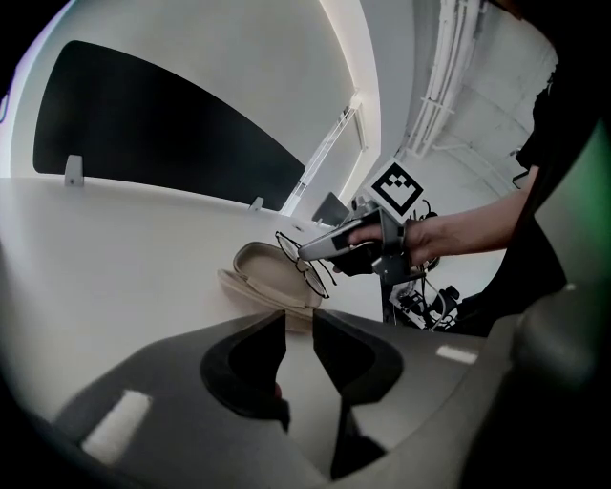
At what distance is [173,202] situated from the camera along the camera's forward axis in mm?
258

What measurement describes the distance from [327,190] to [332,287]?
1.125 m

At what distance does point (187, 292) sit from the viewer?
0.482 feet

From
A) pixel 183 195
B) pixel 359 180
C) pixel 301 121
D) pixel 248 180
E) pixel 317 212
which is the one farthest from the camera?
pixel 359 180

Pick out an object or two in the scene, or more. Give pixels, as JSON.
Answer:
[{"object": "open beige glasses case", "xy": [269, 280]}]

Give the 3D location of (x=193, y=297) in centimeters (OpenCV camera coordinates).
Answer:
(-13.5, 6.8, 14.8)

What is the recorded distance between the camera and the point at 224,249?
258mm

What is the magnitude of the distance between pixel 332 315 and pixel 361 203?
16.8cm

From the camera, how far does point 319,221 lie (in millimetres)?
1058

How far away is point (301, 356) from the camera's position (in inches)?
6.62

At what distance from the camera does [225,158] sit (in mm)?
322

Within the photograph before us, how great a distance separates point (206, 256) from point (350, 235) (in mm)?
225

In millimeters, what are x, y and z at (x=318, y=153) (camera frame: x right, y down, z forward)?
(110, -625, 908)

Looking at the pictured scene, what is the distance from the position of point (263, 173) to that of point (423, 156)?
134.07 inches

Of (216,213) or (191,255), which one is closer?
(191,255)

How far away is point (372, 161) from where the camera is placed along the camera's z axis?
143.5 cm

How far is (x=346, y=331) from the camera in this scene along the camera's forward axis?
66mm

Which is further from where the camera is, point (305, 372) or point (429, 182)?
point (429, 182)
